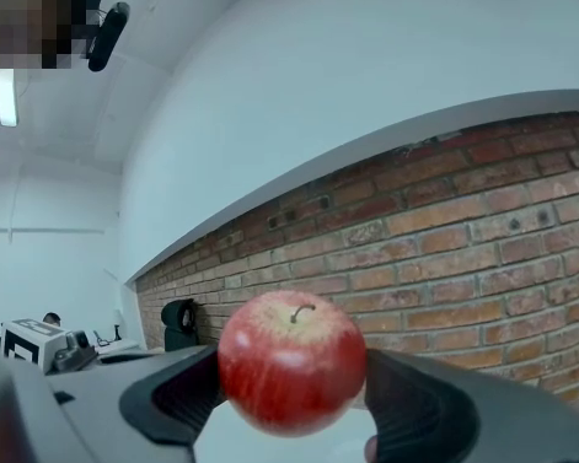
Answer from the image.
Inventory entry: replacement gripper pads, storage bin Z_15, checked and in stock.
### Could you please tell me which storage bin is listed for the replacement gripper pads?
Bin Z_15

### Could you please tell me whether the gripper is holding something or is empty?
The gripper is holding something between its two fingers.

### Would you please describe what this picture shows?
A gripper with dark-padded fingers holds a shiny red apple in a white-walled room with a long brick section along one side.

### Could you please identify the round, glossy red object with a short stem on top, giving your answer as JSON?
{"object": "apple"}

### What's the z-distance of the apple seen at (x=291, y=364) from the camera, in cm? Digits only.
5.5

